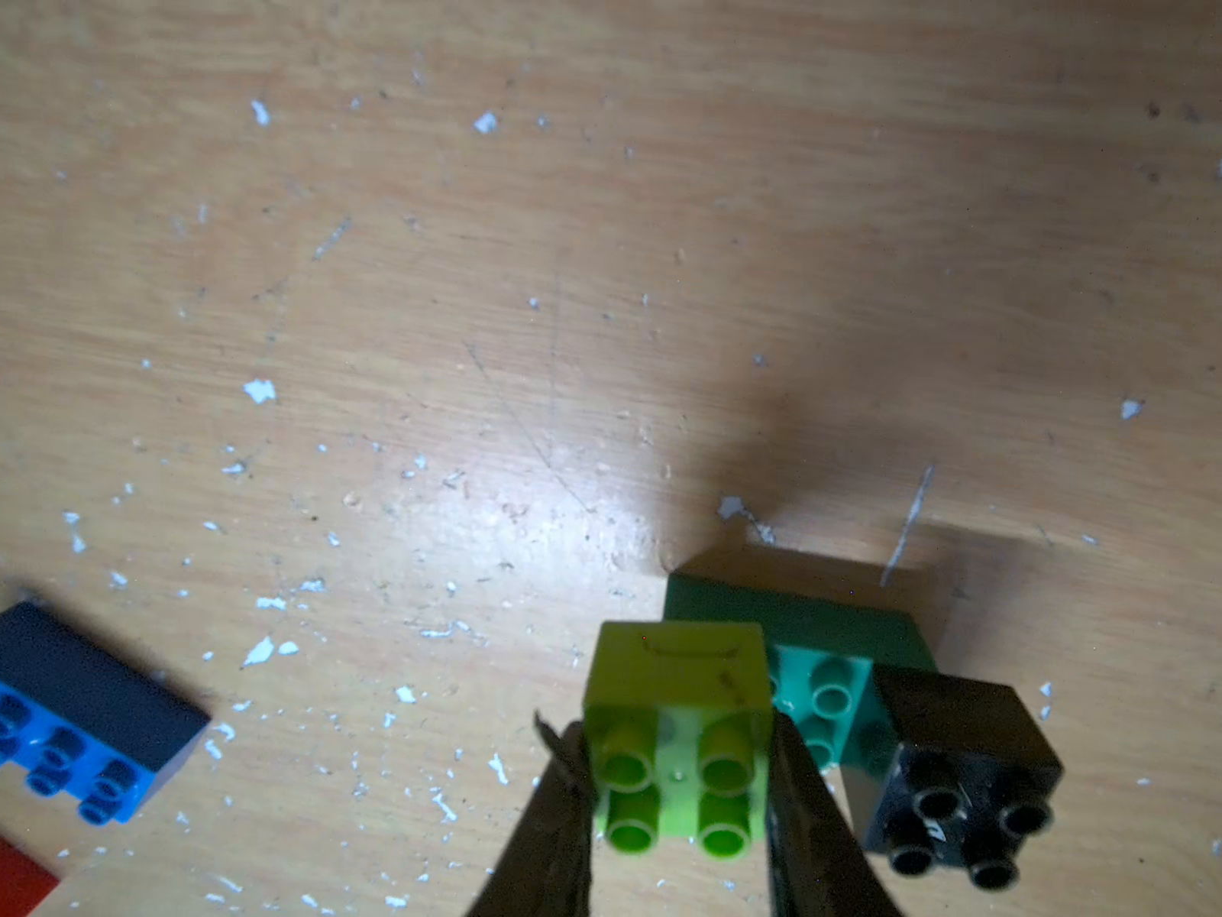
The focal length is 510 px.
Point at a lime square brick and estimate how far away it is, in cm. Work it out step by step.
Position in the image: (677, 701)
Edge pixels: (586, 737), (769, 741)
Apparent size = √((769 − 586)² + (741 − 737)²) = 183 px
Actual size ≈ 2.9 cm
Distance = focal length × actual size / apparent size = 510 × 2.9 / 183 = 8.1 cm
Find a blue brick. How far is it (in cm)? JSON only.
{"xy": [55, 708], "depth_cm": 14.7}
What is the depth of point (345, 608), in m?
0.14
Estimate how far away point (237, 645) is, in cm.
15.5
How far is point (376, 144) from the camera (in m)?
0.10
